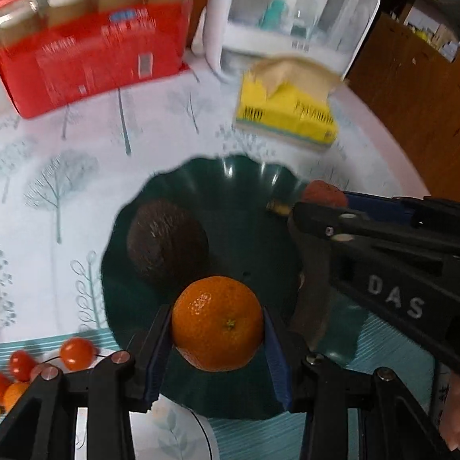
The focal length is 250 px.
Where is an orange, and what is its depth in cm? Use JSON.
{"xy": [216, 315], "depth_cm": 9.8}
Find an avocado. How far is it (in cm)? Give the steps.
Location: (168, 245)
Edges: (165, 285), (170, 201)
Size in pixels = sqrt((170 - 165)^2 + (285 - 201)^2) = 84 px
Physical size ≈ 5.8 cm
Distance = focal length * physical size / size in pixels = 250 * 5.8 / 84 = 17.3 cm
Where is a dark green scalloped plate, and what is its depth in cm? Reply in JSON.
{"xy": [227, 193], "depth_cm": 23.2}
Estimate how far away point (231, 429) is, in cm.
16.0
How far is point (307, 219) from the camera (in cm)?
11.8
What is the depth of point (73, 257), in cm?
19.5
